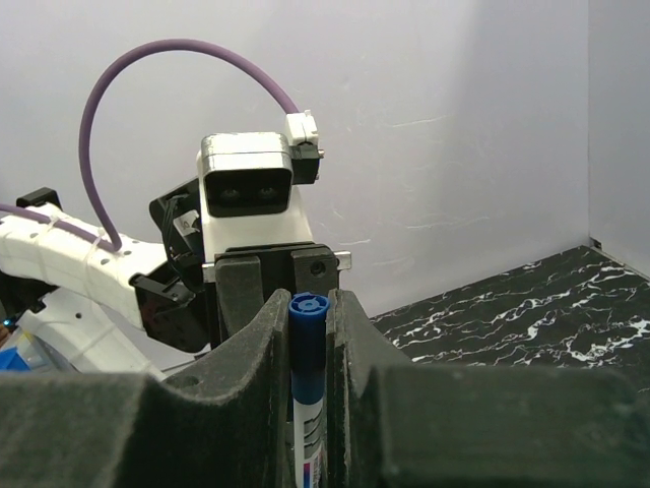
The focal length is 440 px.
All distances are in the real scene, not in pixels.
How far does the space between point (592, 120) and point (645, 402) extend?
0.498 metres

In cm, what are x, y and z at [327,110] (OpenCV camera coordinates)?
(0.4, -21.4, 71.0)

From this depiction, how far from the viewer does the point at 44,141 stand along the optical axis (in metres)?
0.660

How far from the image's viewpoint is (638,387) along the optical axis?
547mm

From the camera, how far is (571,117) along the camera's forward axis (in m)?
0.783

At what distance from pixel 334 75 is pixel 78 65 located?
0.369 meters

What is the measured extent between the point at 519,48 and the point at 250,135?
68.0 centimetres

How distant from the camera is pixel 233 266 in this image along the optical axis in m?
0.213

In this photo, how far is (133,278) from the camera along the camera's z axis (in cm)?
35.8

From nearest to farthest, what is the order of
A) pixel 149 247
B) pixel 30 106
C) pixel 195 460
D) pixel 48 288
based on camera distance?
1. pixel 195 460
2. pixel 149 247
3. pixel 48 288
4. pixel 30 106

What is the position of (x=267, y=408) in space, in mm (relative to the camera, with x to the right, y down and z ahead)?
(-10, 27, 73)

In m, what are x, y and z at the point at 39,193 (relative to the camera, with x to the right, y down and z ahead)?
(-0.290, -0.051, 0.452)

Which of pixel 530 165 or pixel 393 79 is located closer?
pixel 393 79

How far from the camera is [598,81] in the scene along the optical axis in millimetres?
743

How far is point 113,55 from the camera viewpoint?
0.632 meters

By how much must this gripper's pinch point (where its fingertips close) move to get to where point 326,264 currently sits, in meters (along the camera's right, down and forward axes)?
(0.005, -0.008, 0.073)

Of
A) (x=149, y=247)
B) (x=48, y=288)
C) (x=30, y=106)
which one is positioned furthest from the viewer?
(x=30, y=106)

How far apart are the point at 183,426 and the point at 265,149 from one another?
6.92 inches

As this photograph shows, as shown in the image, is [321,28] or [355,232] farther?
[355,232]

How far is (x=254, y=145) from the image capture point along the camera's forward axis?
0.208 m

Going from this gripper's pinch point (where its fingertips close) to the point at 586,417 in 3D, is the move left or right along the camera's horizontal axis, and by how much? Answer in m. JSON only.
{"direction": "right", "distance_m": 0.023}

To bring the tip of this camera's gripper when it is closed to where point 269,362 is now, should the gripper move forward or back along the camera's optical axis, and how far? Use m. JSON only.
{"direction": "back", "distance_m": 0.063}

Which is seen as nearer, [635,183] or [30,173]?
[30,173]

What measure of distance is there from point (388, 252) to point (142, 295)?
544 mm

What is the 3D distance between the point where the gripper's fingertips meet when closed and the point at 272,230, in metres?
0.091

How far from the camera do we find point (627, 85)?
0.690m

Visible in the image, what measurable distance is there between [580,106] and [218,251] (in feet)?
2.600
